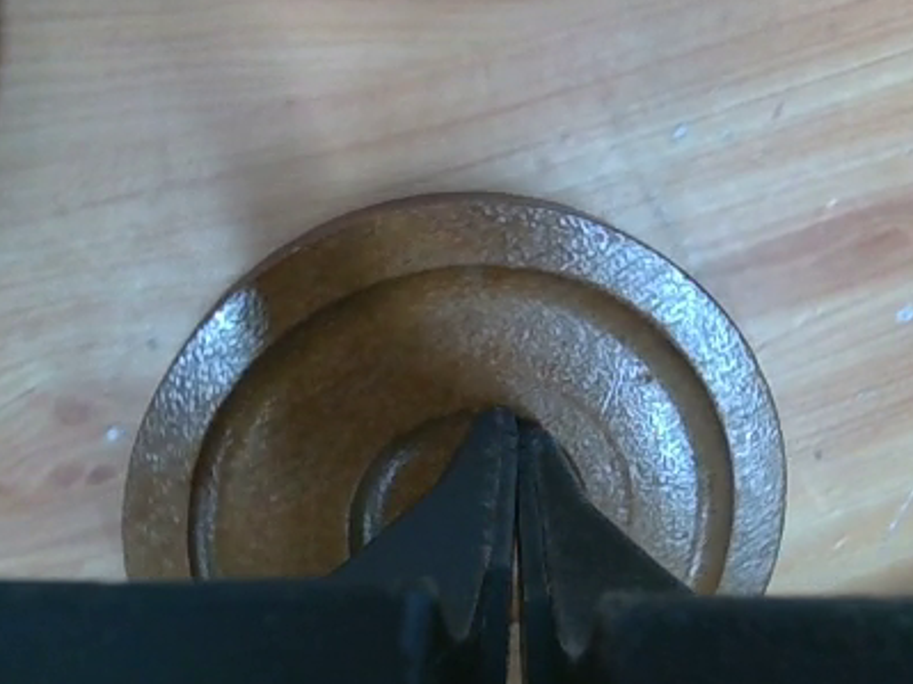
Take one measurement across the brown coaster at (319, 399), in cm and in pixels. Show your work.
Actual span ≈ 9.9 cm
Opposite edges: (164, 382), (770, 397)
Apparent span = √((770 − 164)² + (397 − 382)²) = 606 px
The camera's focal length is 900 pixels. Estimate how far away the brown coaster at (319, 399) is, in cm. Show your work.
Distance from the camera = focal length × actual span ÷ apparent span = 900 × 9.9 ÷ 606 = 14.7 cm
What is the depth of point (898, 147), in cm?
15.6
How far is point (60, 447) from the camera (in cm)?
14.2
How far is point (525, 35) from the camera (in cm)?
13.9
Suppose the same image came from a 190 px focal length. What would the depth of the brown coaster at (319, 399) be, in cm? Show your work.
Distance from the camera = focal length × actual span ÷ apparent span = 190 × 9.9 ÷ 606 = 3.1 cm
